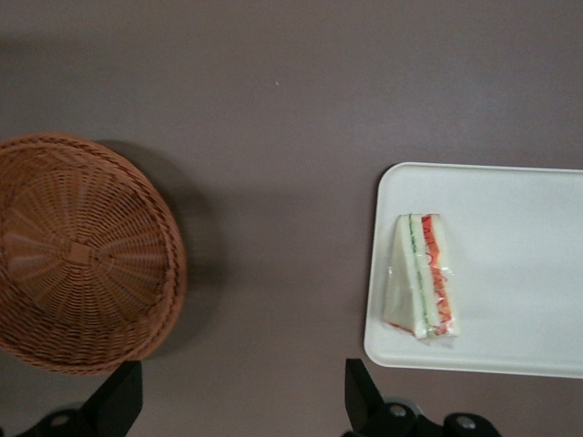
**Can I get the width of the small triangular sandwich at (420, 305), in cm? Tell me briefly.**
The physical width of the small triangular sandwich at (420, 305) comes out to 7.1 cm.

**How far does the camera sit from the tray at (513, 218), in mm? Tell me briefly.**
From the viewpoint of this photo, the tray at (513, 218) is 422 mm away.

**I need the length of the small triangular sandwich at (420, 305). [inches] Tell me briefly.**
The overall length of the small triangular sandwich at (420, 305) works out to 5.6 in.

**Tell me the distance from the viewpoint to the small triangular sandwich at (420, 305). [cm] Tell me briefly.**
From the viewpoint of this photo, the small triangular sandwich at (420, 305) is 39.1 cm away.

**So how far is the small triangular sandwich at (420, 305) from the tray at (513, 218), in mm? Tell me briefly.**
The distance from the small triangular sandwich at (420, 305) to the tray at (513, 218) is 160 mm.

